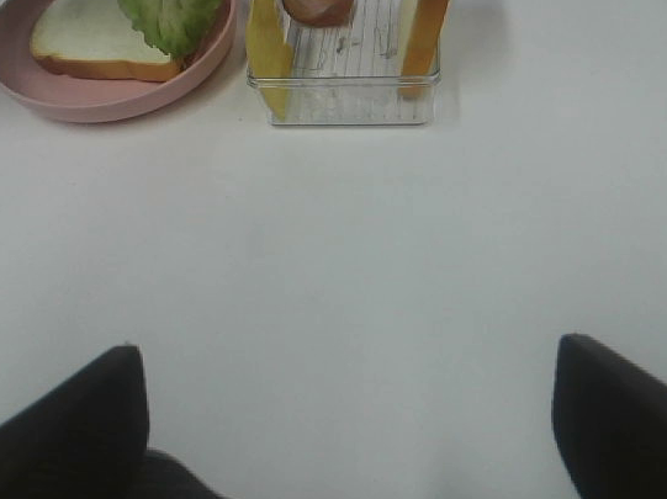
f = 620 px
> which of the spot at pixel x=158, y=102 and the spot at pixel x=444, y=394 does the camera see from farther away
the spot at pixel x=158, y=102
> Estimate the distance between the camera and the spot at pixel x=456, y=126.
43.6 cm
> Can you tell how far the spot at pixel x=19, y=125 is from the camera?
47.7 cm
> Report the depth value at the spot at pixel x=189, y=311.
37.6 cm
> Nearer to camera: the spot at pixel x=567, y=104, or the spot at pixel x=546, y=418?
the spot at pixel x=546, y=418
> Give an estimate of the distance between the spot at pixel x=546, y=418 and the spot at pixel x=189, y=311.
21.0 cm
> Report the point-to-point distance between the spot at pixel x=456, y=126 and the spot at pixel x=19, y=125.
33.1 cm
